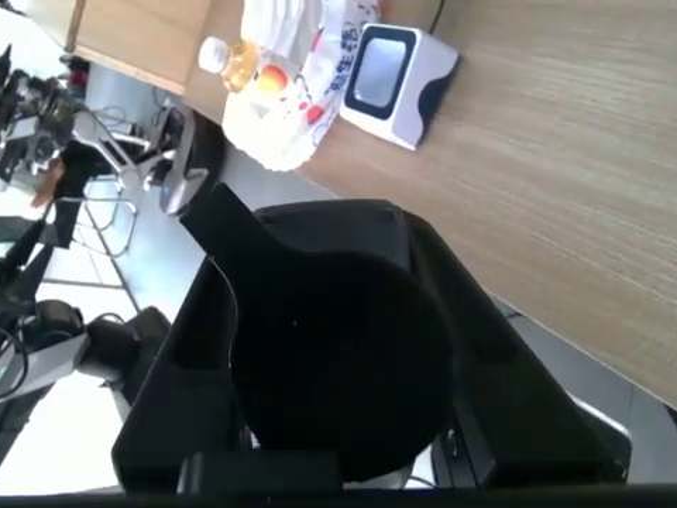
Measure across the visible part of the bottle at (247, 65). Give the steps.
Actual span ≈ 6.3 cm
Edges: (235, 92), (256, 46)
Apparent span = √((256 - 235)² + (92 - 46)²) = 51 px
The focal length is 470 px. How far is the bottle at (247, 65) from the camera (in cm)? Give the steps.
Distance = focal length · actual span / apparent span = 470 · 6.3 / 51 = 58.1 cm
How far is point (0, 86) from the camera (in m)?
1.898
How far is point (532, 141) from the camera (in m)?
0.412
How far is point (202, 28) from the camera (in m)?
1.025
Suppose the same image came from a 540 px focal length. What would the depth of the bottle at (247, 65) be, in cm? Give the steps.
Distance = focal length · actual span / apparent span = 540 · 6.3 / 51 = 66.7 cm
